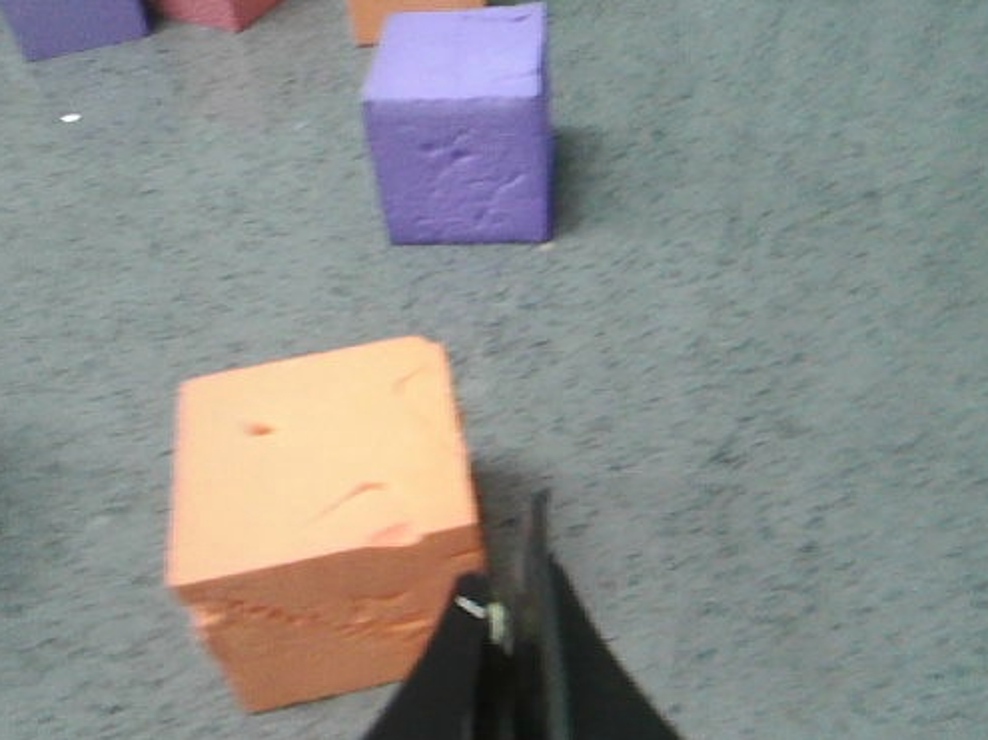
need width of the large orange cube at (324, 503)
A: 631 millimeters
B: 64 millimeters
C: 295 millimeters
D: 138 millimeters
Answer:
B
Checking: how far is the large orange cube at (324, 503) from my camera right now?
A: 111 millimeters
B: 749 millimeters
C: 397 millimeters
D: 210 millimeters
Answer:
D
